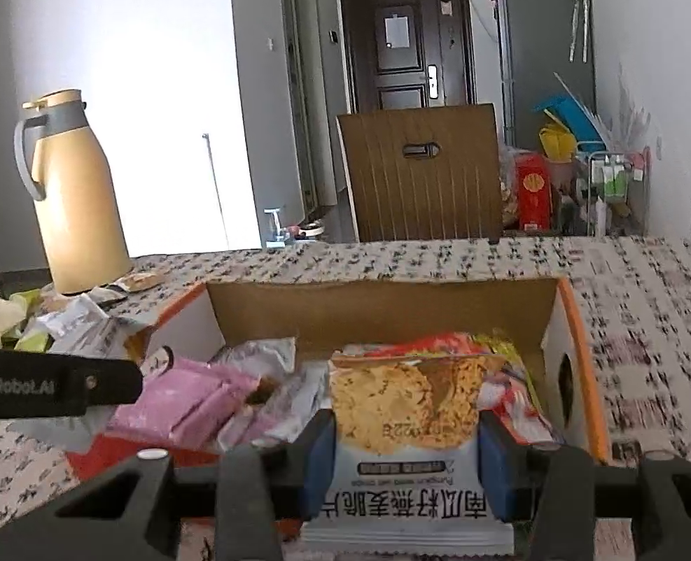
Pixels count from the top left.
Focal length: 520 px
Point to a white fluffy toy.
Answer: I can't find the white fluffy toy in this picture.
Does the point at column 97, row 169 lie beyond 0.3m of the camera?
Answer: Yes
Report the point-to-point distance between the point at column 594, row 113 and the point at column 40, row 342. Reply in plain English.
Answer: Estimated: 2.964m.
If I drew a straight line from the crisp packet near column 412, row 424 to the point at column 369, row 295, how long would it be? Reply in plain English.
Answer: My estimate is 0.305m.
